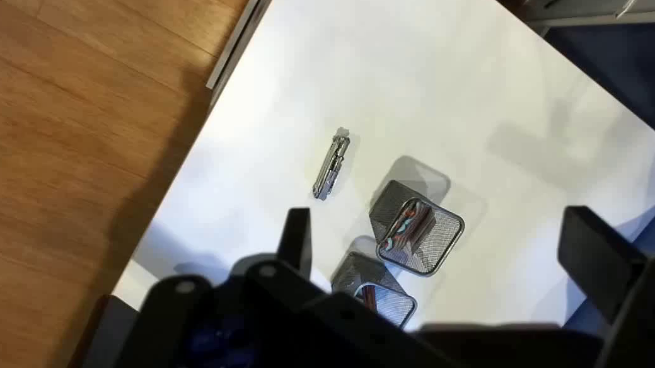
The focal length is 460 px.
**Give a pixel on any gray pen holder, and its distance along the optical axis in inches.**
(x=443, y=240), 24 inches

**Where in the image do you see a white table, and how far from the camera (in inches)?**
(x=420, y=79), 25 inches

